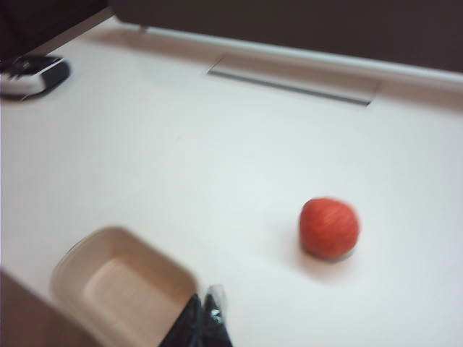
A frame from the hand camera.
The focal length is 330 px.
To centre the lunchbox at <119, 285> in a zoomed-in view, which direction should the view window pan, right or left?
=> Left
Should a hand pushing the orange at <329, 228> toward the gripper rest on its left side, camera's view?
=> No
